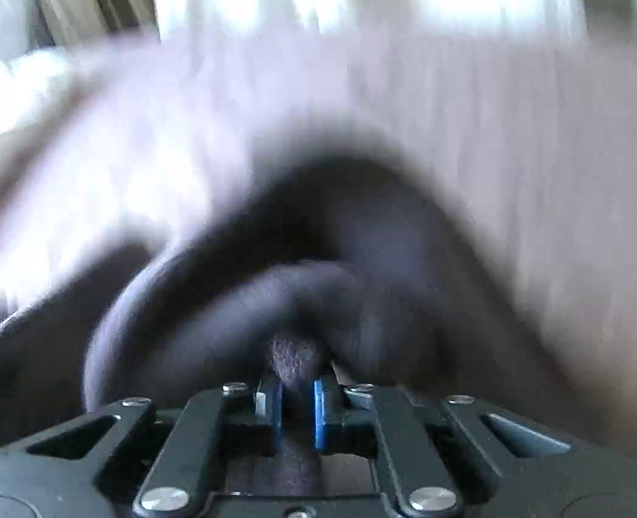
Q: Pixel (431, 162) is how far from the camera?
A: Its depth is about 298 mm.
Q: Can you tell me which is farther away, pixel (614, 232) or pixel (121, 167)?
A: Pixel (121, 167) is further away.
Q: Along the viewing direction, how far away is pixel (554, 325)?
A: Depth: 215 mm.
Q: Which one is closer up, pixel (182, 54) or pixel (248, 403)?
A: That would be pixel (248, 403).
